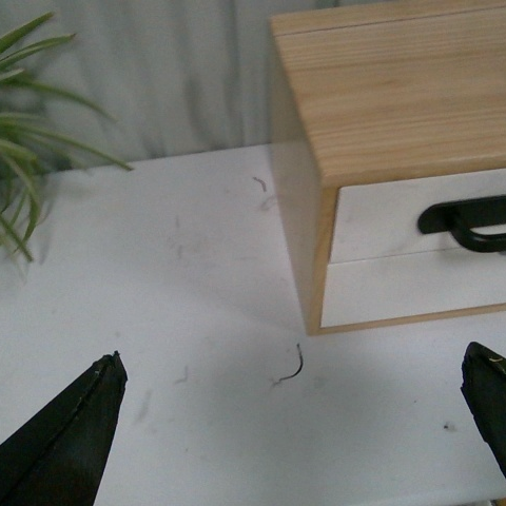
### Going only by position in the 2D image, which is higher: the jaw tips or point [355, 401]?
the jaw tips

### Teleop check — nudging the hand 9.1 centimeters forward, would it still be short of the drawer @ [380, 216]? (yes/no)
yes

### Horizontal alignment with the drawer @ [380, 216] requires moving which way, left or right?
right

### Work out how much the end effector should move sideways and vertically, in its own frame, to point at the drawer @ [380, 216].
right by 8.1 centimeters; down by 4.4 centimeters

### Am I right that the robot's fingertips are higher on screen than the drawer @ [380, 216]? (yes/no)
no

